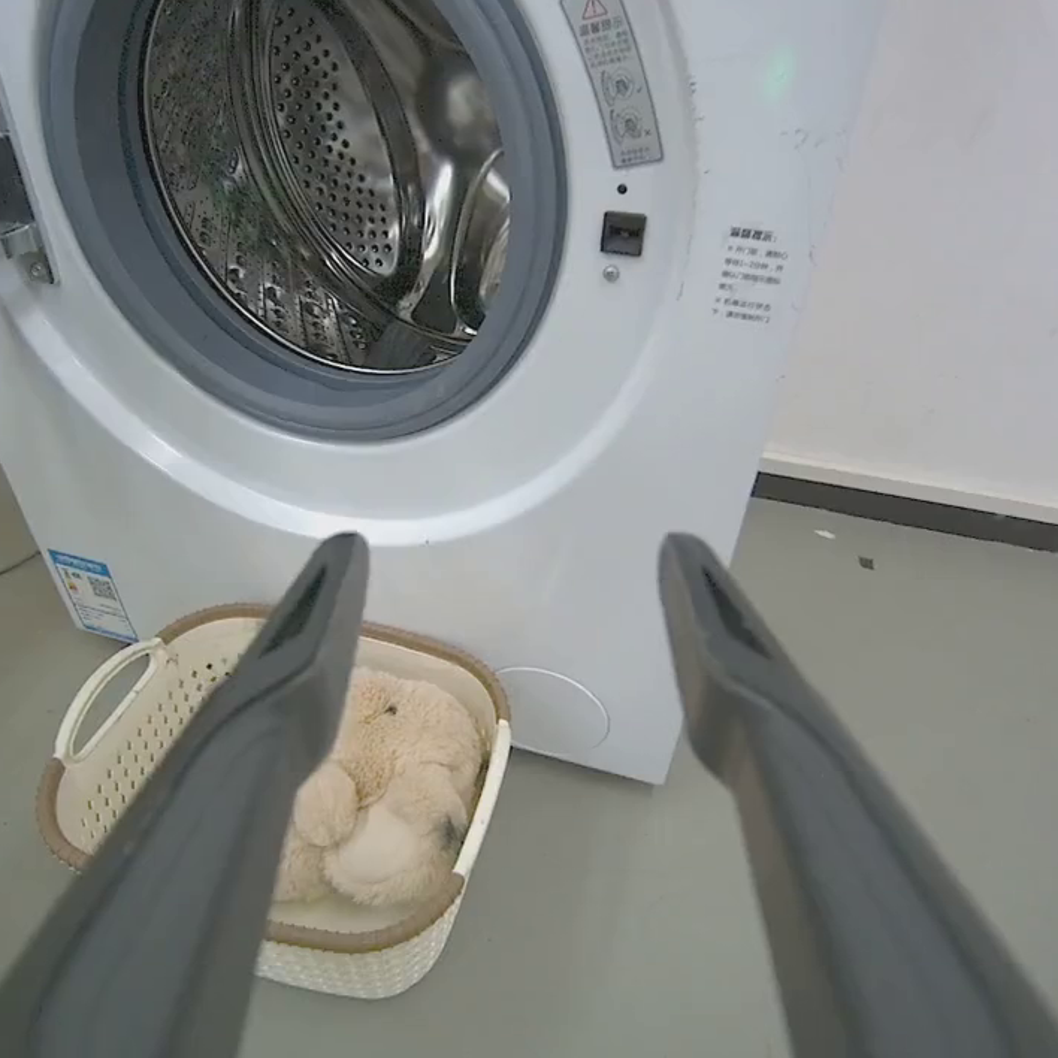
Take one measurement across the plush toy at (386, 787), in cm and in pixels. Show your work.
Actual span ≈ 15.1 cm
Opposite edges: (359, 903), (411, 681)
Span in the image = √((411 - 359)² + (903 - 681)²) = 228 px
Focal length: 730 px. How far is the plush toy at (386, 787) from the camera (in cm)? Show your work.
Depth = focal length · actual span / span in the image = 730 · 15.1 / 228 = 48.3 cm
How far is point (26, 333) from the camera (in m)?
0.529
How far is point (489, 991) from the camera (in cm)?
52.5
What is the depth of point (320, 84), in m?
0.753
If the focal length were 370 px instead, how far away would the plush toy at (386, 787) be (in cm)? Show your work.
Depth = focal length · actual span / span in the image = 370 · 15.1 / 228 = 24.5 cm
